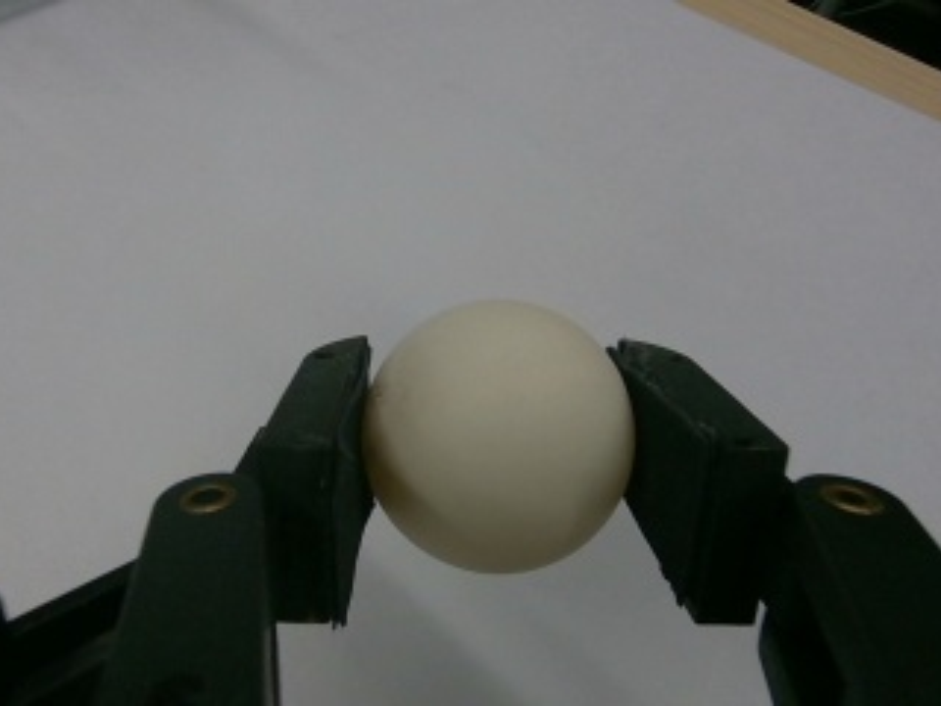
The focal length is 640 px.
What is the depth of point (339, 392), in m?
0.084
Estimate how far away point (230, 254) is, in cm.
20.9
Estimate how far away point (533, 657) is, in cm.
15.1
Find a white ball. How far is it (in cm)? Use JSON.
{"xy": [498, 430], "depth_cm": 7.9}
